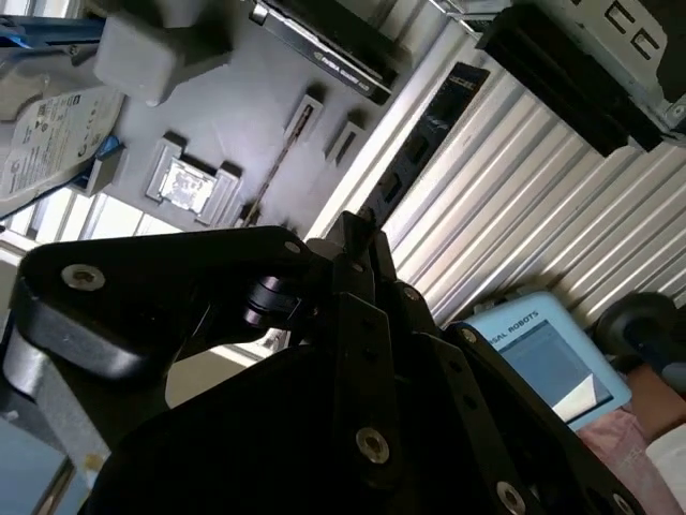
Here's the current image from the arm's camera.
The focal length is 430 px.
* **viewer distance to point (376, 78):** 24.2 cm
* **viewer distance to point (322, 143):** 33.1 cm
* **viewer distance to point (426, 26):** 29.8 cm
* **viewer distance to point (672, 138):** 18.3 cm
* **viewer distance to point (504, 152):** 34.5 cm
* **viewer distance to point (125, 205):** 35.7 cm
